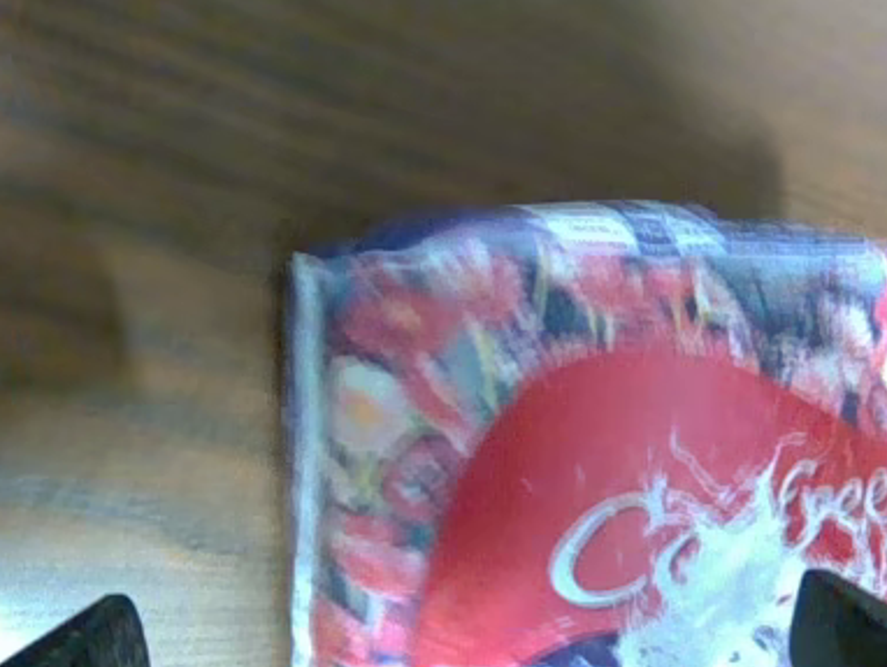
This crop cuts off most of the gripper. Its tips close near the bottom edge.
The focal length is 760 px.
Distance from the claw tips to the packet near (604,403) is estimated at four centimetres.
